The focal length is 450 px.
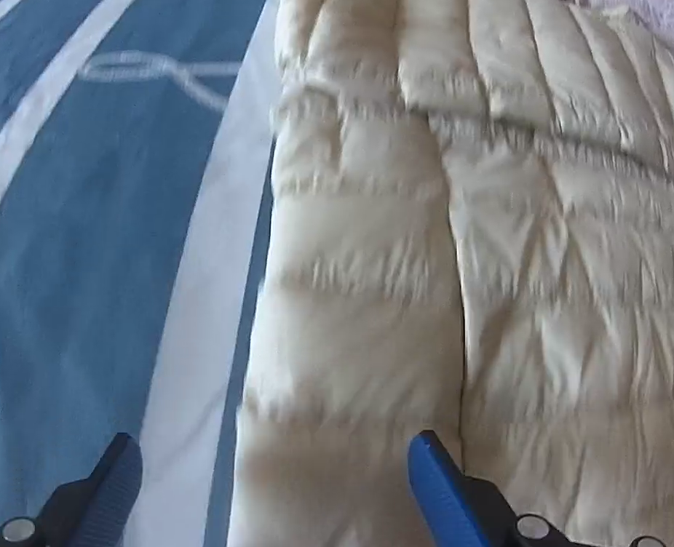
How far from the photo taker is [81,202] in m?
0.176

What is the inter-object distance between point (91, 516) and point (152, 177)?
0.510 feet

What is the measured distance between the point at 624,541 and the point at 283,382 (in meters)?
0.142

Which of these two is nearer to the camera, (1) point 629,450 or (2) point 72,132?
(1) point 629,450

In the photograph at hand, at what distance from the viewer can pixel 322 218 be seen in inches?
6.49

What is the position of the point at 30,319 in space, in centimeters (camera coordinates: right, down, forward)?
(-12.1, 1.6, 14.8)

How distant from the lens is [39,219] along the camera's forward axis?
0.169m

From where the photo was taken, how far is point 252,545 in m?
0.106

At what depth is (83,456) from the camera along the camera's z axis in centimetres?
12.8

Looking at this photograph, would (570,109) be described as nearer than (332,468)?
No

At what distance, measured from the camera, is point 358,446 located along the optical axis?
0.126 meters

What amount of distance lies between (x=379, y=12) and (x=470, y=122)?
3.39 inches

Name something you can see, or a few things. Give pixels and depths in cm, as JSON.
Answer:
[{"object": "blue bed cover", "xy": [24, 202], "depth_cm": 17.2}]

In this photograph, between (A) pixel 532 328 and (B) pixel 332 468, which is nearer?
(B) pixel 332 468

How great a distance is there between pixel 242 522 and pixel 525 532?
78 mm

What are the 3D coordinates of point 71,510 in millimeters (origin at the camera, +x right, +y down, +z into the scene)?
(-50, 44, 65)

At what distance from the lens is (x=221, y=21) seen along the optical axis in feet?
0.851

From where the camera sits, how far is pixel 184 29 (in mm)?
251
